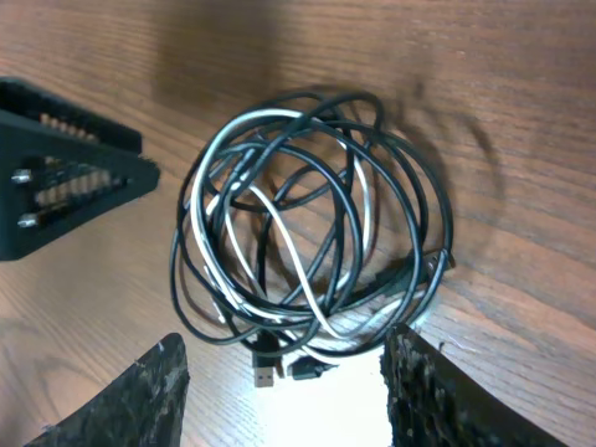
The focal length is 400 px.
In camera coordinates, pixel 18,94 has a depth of 20.5 cm.
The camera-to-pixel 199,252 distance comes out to 30.3 cm.
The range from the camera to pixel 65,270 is 37.9 cm.
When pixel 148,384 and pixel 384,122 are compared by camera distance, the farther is pixel 384,122.
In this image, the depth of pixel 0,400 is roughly 42.7 cm.
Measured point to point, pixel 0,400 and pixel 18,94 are 39.2 cm apart.
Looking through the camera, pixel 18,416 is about 41.1 cm away.
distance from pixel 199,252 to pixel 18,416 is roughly 31.0 cm
